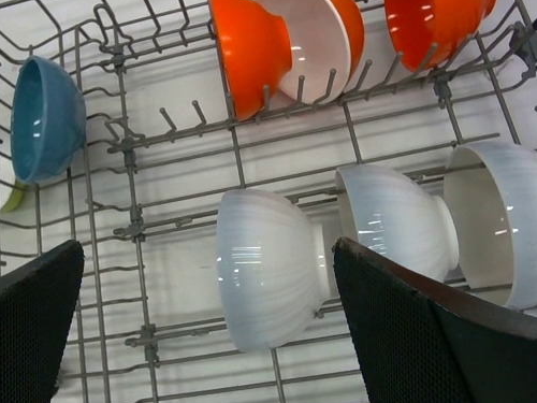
To push the blue bowl seen at (47, 116) off the farther of the photo's left and right edges, which side of it do I poke, left or right? Answer: Left.
Poking the rack seen at (129, 356) so it moves toward the image's vertical centre line: left or right side? Answer: Left.
If you faced the camera, which of your ears, left or right, would be nearer to the rack seen at (129, 356)? Answer: Right.
